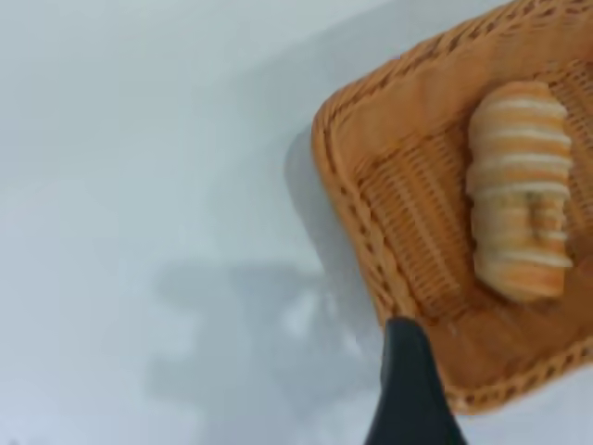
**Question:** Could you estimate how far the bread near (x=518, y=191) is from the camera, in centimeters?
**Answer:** Roughly 35.8 centimeters.

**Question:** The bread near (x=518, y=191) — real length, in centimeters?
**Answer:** Estimated 14.3 centimeters.

